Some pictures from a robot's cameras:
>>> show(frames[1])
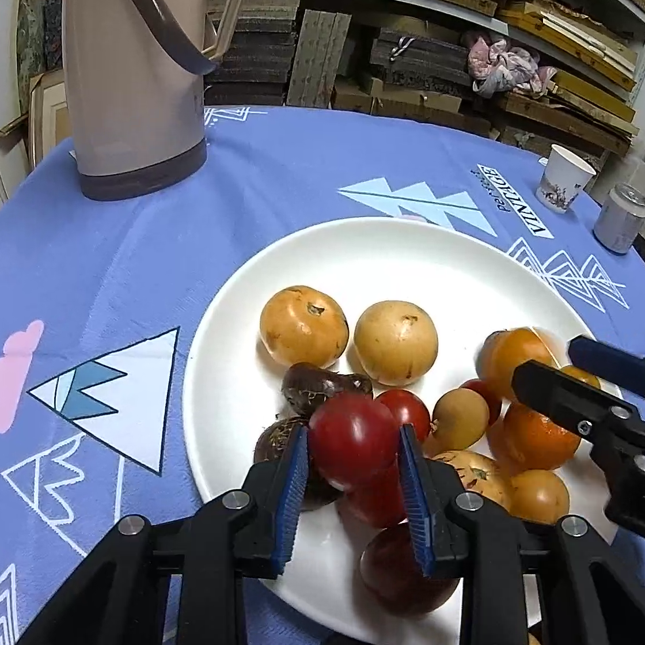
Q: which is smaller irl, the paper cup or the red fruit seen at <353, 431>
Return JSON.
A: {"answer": "red fruit"}
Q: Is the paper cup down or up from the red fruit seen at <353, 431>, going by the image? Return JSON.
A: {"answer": "up"}
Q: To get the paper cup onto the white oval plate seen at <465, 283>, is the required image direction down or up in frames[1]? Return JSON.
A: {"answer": "down"}
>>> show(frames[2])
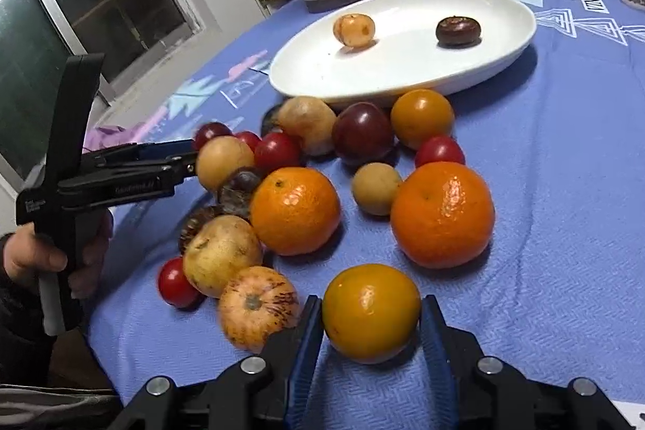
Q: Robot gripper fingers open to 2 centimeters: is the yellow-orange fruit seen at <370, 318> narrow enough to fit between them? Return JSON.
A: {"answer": false}
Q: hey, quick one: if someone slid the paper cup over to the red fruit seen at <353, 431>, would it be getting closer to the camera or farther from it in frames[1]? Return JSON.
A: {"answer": "closer"}
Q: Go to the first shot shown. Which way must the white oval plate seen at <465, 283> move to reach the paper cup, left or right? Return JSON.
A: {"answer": "right"}
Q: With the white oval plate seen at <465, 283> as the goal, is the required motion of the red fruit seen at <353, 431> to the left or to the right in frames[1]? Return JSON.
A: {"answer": "right"}
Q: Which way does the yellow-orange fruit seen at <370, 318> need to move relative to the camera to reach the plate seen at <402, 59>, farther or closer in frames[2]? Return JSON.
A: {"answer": "farther"}
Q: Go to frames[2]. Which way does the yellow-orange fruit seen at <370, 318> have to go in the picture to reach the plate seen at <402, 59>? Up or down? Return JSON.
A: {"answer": "up"}
